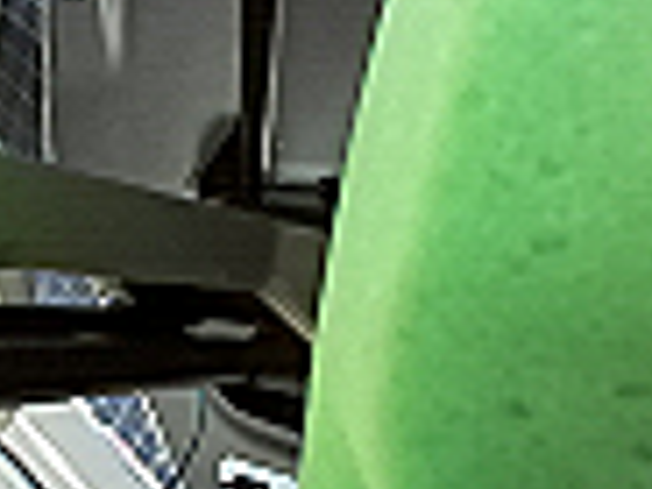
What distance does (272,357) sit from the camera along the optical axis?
0.917 ft

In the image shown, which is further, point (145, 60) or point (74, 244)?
point (145, 60)

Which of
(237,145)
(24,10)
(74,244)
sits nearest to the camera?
(74,244)

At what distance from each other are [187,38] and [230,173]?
0.375ft

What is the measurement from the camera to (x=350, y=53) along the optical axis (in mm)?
459

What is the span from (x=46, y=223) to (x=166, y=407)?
41.4cm

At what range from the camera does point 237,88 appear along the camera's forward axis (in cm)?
47.5

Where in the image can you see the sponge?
[641, 258]

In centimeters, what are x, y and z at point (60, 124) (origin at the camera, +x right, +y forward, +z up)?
(-24.3, 59.3, 11.0)

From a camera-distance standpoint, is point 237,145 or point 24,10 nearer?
point 237,145

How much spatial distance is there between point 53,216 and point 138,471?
113.4cm

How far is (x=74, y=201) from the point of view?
7.21 inches

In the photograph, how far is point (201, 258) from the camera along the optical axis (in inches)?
9.18

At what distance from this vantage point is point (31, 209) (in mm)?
173

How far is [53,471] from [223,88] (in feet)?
3.186

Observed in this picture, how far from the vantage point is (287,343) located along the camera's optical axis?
0.936ft

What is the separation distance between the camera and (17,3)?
1.033m

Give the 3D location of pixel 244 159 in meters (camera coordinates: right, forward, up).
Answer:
(-0.061, 0.485, 0.065)
